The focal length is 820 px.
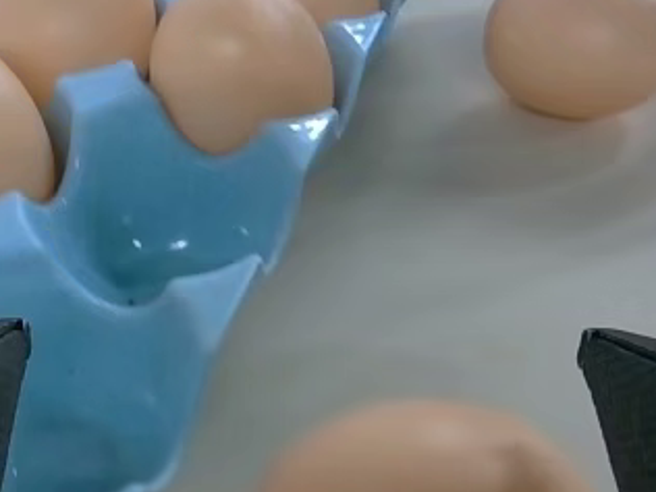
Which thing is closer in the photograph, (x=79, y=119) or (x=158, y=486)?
(x=158, y=486)

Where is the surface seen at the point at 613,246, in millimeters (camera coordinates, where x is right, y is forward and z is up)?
(66, 199, 0)

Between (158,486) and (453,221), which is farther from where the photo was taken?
(453,221)

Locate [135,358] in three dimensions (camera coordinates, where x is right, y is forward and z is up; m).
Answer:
(-0.033, 0.138, -0.019)

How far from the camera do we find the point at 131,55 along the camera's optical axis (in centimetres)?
18.9

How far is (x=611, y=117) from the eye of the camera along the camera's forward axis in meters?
0.23

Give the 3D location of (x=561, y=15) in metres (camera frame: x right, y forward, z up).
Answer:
(0.056, 0.209, 0.056)

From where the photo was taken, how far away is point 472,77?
0.827ft

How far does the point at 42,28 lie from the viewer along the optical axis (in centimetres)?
18.5

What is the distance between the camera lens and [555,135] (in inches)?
9.02

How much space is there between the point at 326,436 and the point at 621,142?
0.15 meters

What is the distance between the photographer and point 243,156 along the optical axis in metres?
0.17

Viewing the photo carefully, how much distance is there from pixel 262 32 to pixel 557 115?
0.297ft

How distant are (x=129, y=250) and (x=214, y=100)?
3.7 centimetres

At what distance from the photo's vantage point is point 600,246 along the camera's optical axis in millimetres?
199

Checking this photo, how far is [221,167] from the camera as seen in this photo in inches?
6.77

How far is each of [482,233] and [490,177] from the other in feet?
0.07

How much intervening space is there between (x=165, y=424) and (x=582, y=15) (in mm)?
144

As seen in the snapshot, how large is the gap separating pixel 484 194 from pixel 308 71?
6.1 cm

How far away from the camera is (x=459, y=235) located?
0.20 m
